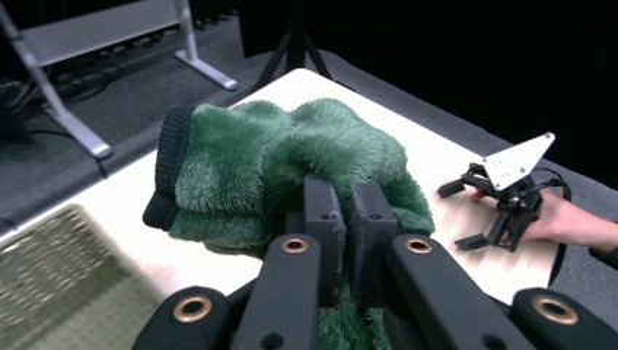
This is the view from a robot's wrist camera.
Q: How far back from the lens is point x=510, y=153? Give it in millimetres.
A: 410 millimetres.
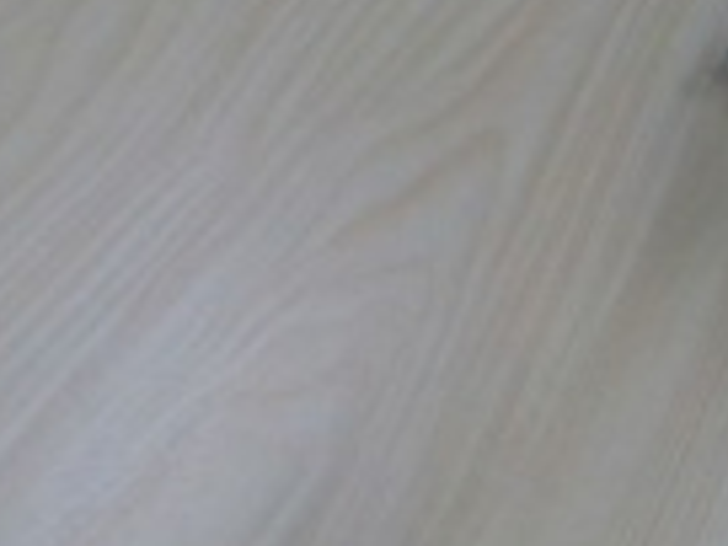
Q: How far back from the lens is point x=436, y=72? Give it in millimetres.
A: 364 millimetres.
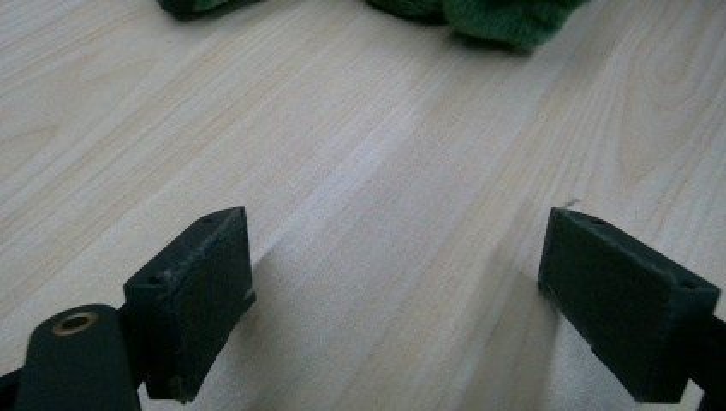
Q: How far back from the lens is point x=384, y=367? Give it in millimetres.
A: 94 millimetres.
